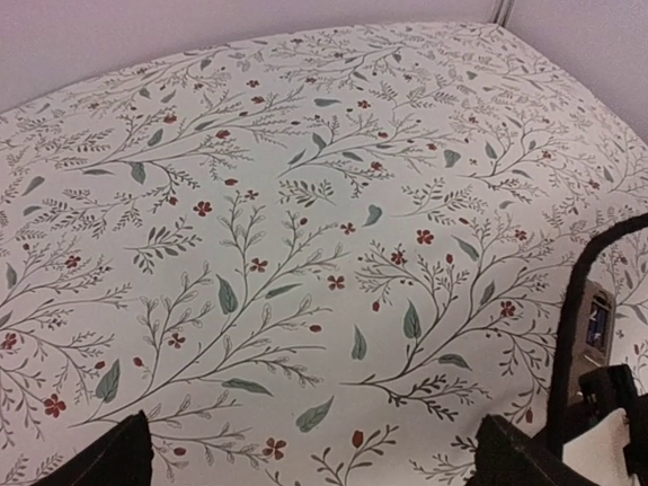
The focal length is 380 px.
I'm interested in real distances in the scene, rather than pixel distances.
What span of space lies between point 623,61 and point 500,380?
0.68m

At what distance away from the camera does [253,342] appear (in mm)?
264

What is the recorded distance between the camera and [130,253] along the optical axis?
297 millimetres

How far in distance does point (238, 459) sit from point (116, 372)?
10.7cm

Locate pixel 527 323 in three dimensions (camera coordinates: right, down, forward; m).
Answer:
(0.172, 0.067, 0.288)

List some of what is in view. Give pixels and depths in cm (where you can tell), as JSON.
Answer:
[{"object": "black cable", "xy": [621, 232]}, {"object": "white floral tablecloth", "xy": [238, 208], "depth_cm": 33.4}]

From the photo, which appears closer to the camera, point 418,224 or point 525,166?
point 418,224

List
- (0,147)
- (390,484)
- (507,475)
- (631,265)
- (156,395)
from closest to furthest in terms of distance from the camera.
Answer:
(507,475), (390,484), (156,395), (631,265), (0,147)

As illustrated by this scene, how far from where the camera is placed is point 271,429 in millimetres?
229

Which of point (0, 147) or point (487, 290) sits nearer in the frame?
point (487, 290)

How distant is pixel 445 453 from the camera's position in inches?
8.86

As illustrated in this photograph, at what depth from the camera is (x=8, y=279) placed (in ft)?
0.88

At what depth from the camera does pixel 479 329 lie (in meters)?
0.28

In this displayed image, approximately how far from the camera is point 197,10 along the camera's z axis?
0.47 meters

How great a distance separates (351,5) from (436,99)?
0.886 ft

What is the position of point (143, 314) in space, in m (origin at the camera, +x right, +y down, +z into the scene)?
(-0.137, 0.054, 0.267)

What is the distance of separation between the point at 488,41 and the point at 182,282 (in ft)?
2.28

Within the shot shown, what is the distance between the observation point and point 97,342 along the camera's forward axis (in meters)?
0.25
